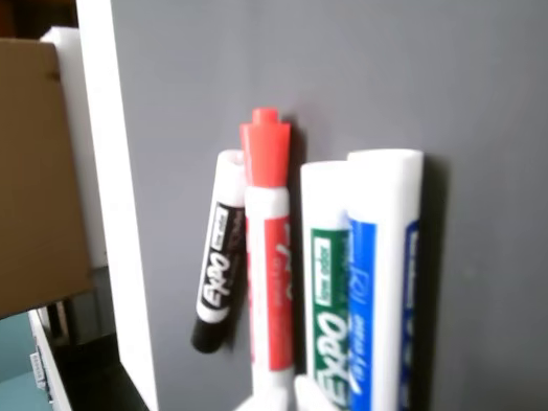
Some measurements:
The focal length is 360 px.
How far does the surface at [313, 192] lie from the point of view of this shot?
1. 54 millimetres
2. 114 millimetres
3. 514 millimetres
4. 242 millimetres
2
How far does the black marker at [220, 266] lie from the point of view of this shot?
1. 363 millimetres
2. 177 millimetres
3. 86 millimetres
2
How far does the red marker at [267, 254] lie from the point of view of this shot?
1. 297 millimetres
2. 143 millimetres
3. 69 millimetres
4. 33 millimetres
2
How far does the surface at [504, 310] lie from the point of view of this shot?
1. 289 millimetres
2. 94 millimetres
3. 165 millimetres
2
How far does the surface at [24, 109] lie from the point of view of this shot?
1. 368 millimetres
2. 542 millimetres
2
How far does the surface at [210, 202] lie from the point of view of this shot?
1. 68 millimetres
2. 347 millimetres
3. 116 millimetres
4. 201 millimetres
4
